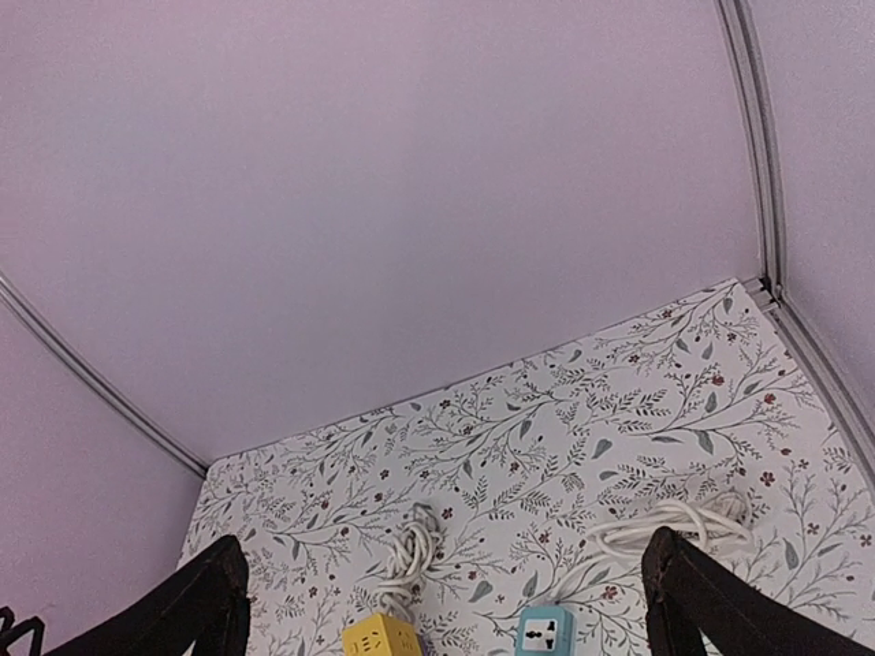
Question: How far must I translate sideways so my jaws align with the plug at (548, 627)? Tell me briefly.
Answer: 0.108 meters to the right.

Question: In its own camera frame, must the tool tip rise or drop to point straight at the plug at (548, 627)? Tell me briefly.
Answer: Direction: down.

Question: The yellow cube: lateral and vertical shift needed to align the TCP? Tell me briefly.
Answer: Adjust 0.060 meters to the left and 0.365 meters down.

